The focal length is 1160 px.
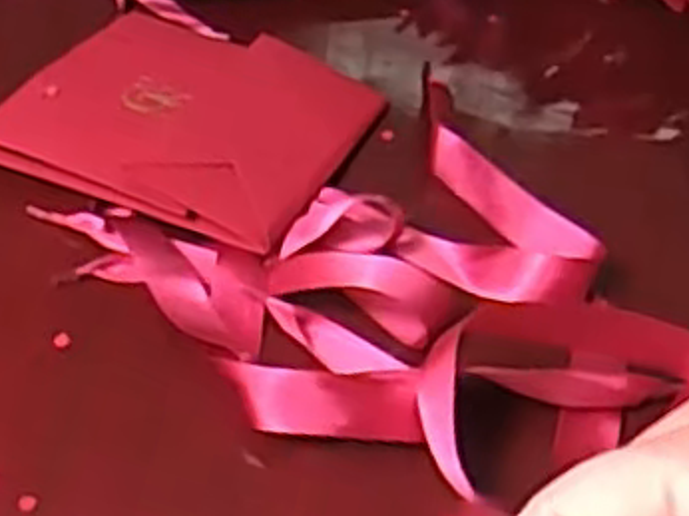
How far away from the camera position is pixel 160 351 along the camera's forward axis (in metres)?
0.413

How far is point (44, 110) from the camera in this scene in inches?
19.64

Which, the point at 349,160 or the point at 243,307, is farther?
the point at 349,160

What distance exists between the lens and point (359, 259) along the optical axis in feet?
1.477

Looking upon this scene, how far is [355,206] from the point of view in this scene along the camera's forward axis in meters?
0.468

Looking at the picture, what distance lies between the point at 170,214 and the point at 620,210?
196 millimetres

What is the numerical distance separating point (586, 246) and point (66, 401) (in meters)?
0.207

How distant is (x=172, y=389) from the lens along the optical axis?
0.400 meters

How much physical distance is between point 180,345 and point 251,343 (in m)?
0.026

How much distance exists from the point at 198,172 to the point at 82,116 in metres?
0.069

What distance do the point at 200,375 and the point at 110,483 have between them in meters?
0.054

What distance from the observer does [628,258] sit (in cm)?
49.3

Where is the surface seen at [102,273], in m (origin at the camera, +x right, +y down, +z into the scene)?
(-0.093, 0.006, 0.440)

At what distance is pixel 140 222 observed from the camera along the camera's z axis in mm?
461

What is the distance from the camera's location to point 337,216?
465 mm

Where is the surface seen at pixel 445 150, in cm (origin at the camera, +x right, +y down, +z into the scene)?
(4.3, -4.7, 50.9)

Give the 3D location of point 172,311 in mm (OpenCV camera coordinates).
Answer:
(-64, 20, 425)

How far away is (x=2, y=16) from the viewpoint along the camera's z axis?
23.22 inches

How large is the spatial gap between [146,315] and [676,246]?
0.740ft

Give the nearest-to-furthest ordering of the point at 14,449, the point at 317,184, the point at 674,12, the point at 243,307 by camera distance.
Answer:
the point at 14,449
the point at 243,307
the point at 317,184
the point at 674,12

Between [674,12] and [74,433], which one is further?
[674,12]

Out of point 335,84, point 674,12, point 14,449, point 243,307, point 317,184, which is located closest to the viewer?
point 14,449
